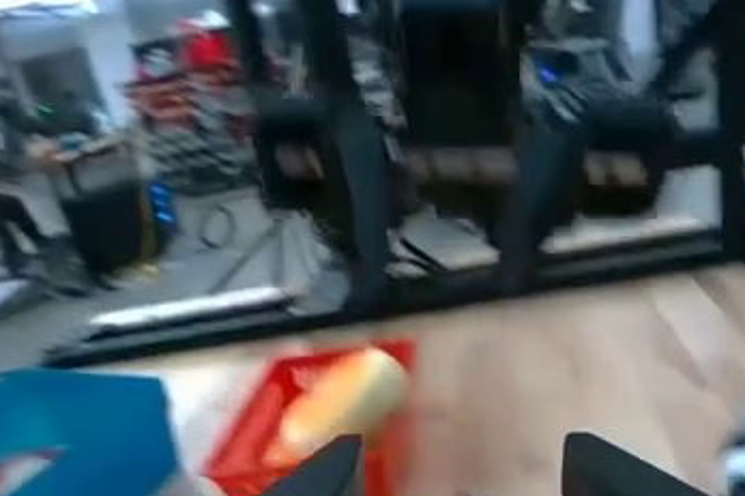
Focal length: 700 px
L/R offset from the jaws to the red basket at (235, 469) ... Left: 0.11 m
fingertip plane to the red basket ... 0.27 m
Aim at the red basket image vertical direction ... Down
